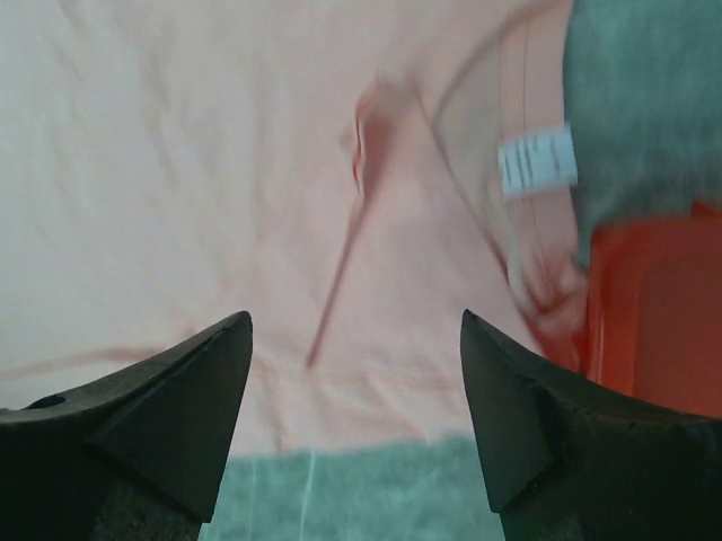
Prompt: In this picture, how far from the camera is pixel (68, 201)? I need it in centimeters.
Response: 26.8 cm

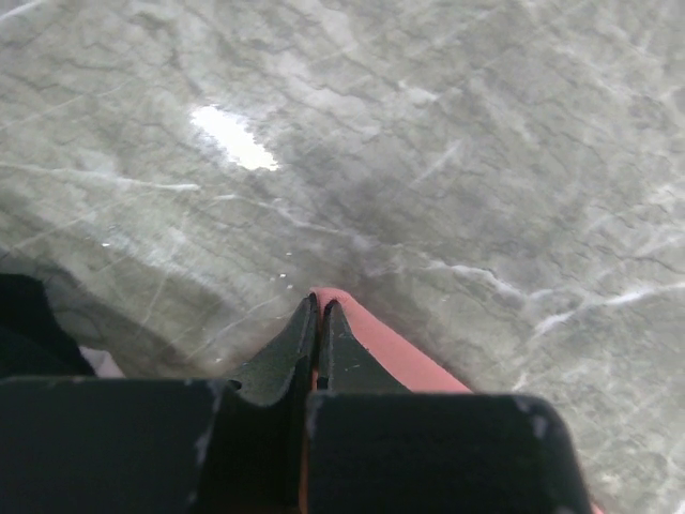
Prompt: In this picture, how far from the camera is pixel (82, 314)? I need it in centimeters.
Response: 17.3 cm

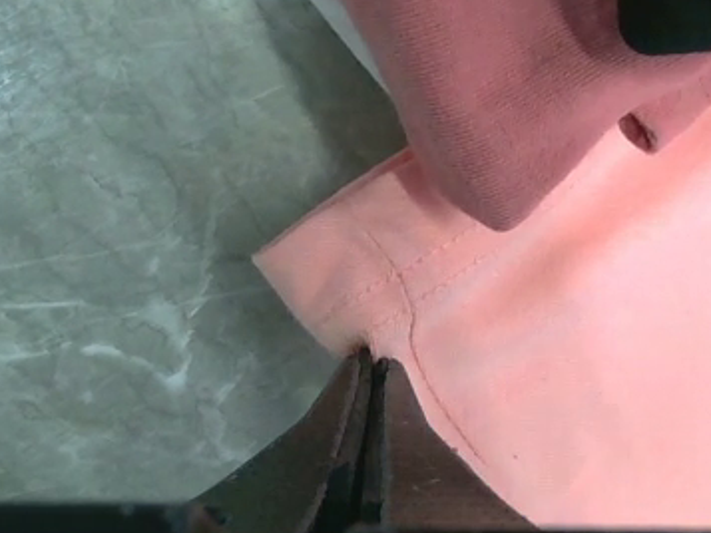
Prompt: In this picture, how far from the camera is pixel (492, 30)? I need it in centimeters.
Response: 11.2 cm

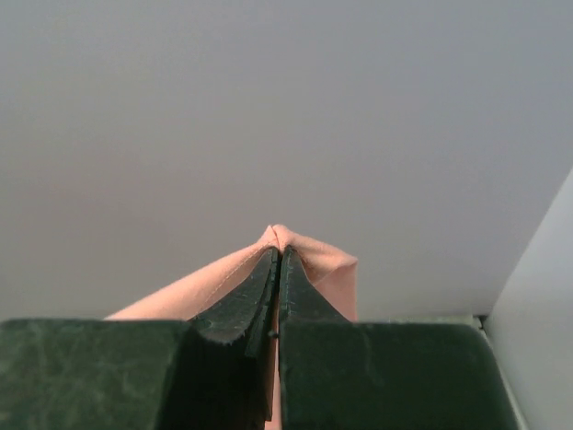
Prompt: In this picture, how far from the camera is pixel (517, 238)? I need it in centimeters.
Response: 54.7 cm

